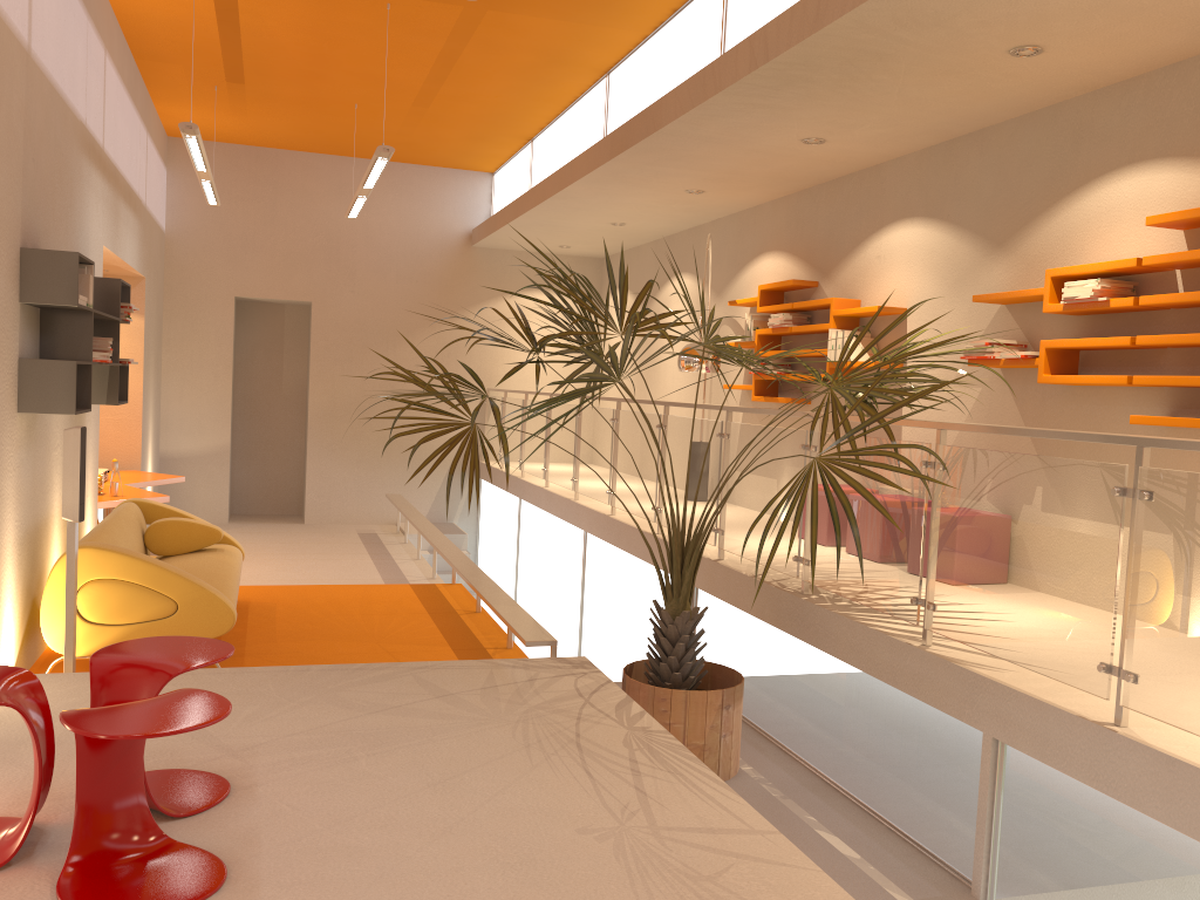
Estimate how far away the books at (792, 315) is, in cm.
802.3
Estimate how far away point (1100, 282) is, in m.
5.024
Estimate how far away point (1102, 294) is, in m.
5.010
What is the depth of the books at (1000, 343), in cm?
570.5
